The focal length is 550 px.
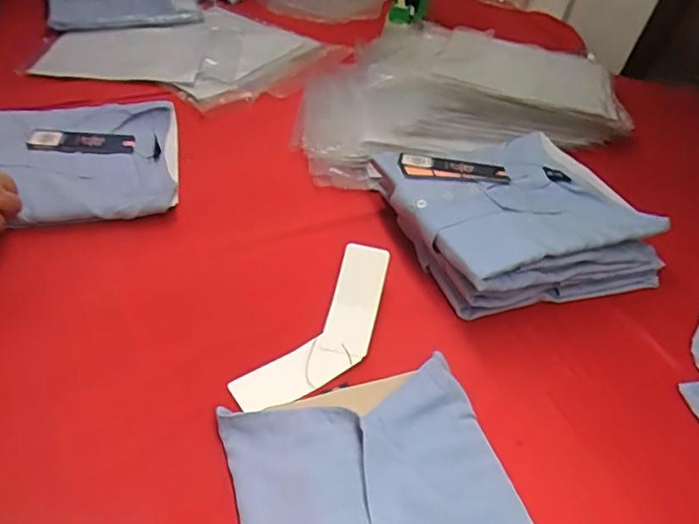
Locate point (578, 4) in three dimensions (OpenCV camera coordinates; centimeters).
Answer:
(46.5, -52.3, 114.2)

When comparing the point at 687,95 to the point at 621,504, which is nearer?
the point at 621,504

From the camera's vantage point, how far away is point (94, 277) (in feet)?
1.99

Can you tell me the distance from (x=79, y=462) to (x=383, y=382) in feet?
0.90

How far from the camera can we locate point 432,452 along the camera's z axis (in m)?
0.46

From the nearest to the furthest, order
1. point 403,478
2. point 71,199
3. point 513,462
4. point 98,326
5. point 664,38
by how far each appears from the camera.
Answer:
point 403,478, point 513,462, point 98,326, point 71,199, point 664,38

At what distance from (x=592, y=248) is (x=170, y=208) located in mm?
457

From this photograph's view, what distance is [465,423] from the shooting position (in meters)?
0.48

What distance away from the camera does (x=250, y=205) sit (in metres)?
0.67

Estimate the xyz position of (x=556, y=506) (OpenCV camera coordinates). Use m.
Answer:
(0.172, 0.204, 0.468)

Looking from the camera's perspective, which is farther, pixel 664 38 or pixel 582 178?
pixel 664 38

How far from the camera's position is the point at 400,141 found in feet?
2.58

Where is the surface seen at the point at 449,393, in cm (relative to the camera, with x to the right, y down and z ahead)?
(8.9, 11.8, 49.6)

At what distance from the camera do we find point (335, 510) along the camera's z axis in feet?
1.33

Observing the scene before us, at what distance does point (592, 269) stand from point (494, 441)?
0.22m

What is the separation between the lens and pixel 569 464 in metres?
0.48

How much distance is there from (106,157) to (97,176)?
44 millimetres

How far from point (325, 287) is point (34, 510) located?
0.32 meters

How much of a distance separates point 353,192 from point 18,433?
44.4 centimetres

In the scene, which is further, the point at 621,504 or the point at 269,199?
the point at 269,199

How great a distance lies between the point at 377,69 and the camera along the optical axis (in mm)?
829

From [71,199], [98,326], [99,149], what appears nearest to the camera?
[98,326]

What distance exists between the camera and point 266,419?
45.4 centimetres
